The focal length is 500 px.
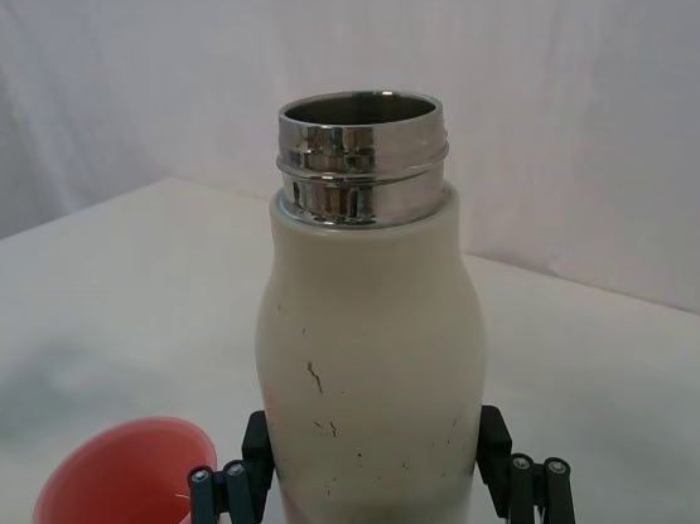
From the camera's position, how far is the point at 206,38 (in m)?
0.591

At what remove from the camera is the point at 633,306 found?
421mm

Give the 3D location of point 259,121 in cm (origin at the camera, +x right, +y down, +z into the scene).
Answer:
(-11.0, -17.0, 60.1)

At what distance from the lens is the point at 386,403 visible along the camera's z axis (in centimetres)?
12.4

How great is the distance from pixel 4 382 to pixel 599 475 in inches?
16.73

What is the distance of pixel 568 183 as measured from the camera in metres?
0.417

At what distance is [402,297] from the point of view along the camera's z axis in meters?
0.118

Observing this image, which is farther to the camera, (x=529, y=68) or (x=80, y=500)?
(x=529, y=68)

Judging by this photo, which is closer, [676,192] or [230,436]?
[230,436]

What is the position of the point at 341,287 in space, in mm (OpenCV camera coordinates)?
(-2, 6, 116)

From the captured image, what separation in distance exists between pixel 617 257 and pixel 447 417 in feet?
1.166

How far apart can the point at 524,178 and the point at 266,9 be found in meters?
0.320

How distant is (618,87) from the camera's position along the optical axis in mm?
364

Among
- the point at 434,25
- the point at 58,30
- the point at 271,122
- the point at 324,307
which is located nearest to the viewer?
the point at 324,307

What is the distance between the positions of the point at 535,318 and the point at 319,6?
0.357 m

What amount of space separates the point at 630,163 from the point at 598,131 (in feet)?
0.113

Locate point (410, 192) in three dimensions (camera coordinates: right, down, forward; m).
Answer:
(0.014, -0.016, 0.111)

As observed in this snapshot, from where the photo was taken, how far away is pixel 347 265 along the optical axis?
11.3 centimetres

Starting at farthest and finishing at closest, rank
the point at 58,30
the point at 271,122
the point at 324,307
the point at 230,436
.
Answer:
the point at 58,30 → the point at 271,122 → the point at 230,436 → the point at 324,307

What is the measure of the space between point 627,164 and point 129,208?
0.615 m

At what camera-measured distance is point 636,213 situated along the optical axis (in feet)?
1.299

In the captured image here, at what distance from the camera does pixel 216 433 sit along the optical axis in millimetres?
326

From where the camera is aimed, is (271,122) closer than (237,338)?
No
